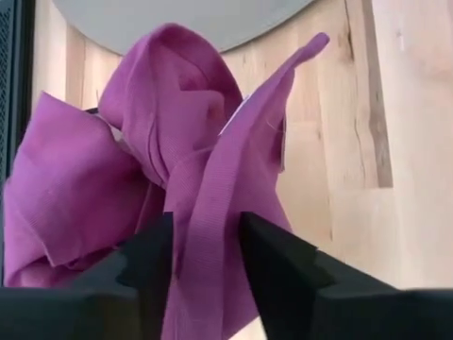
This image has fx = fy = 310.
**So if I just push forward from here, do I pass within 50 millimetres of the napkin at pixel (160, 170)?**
Yes.

